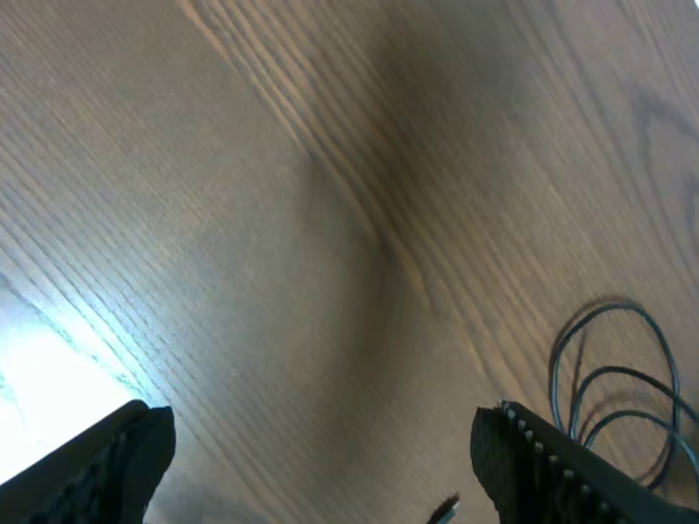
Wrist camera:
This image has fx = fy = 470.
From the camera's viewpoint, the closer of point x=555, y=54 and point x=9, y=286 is point x=9, y=286.
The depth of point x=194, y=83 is 29.8 centimeters.
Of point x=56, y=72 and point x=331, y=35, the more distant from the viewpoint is point x=331, y=35.
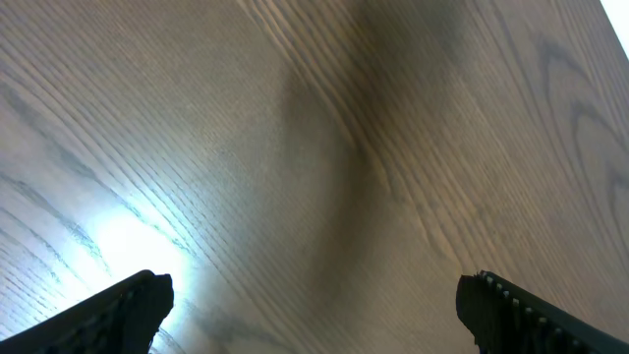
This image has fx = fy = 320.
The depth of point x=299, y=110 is 30.6 centimeters.
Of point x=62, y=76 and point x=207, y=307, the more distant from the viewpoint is point x=207, y=307.
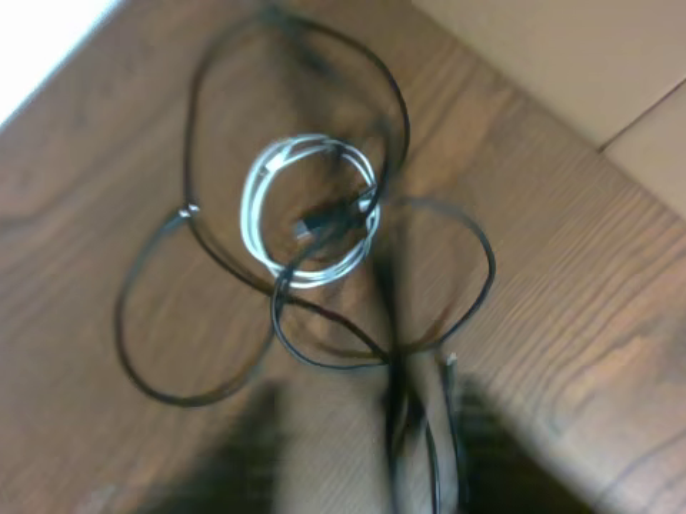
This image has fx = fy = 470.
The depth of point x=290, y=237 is 38.6 centimeters.
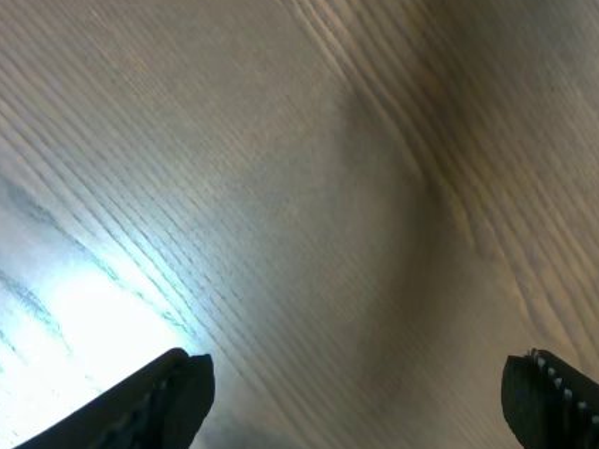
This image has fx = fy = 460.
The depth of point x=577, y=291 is 33.7 centimeters.
